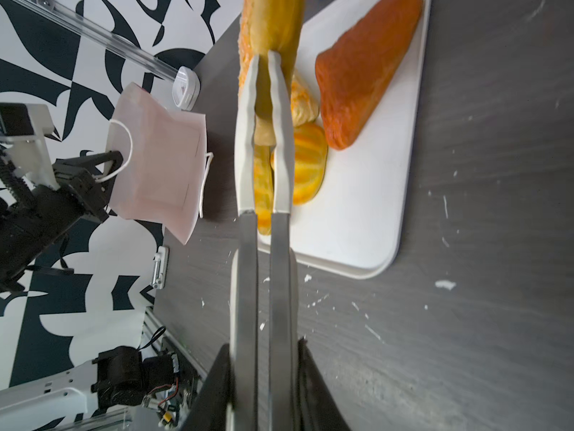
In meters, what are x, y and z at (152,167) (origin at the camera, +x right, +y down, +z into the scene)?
(-0.240, -0.080, 0.405)

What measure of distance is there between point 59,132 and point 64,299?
0.423 metres

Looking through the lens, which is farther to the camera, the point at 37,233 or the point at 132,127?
the point at 132,127

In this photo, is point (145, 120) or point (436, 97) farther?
point (145, 120)

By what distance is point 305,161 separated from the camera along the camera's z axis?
270 mm

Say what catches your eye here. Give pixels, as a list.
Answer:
- doughnut [269, 22]

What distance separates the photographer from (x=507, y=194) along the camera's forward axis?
0.181 meters

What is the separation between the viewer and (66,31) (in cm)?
60.9

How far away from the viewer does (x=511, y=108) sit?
18.7 centimetres

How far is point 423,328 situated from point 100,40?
0.966 metres

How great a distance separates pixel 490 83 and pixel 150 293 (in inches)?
34.62

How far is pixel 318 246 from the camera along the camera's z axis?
284 millimetres

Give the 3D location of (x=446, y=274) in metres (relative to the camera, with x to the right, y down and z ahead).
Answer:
(0.121, 0.042, 0.198)

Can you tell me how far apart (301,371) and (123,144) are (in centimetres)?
40.6

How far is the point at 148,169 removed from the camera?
1.311ft

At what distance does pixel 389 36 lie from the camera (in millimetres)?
222

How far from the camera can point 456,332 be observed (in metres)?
0.188

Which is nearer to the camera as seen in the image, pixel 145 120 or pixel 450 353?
pixel 450 353
